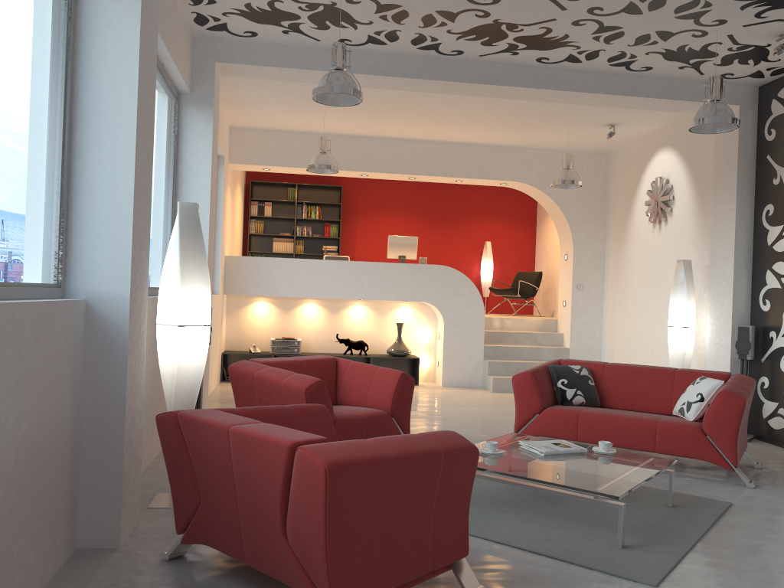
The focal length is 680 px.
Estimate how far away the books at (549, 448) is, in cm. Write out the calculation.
Edges: (521, 448), (582, 446)
True span ≈ 40.2 cm
Span in pixels = √((582 - 521)² + (448 - 446)²) = 61 px
Distance from the camera = focal length · true span / span in pixels = 680 · 40.2 / 61 = 448.1 cm
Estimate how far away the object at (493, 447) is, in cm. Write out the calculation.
Edges: (479, 452), (505, 451)
True span ≈ 16.7 cm
Span in pixels = √((505 - 479)² + (452 - 451)²) = 26 px
Distance from the camera = focal length · true span / span in pixels = 680 · 16.7 / 26 = 436.8 cm
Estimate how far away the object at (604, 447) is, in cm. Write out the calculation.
Edges: (592, 447), (616, 451)
True span ≈ 16.2 cm
Span in pixels = √((616 - 592)² + (451 - 447)²) = 24 px
Distance from the camera = focal length · true span / span in pixels = 680 · 16.2 / 24 = 459.0 cm
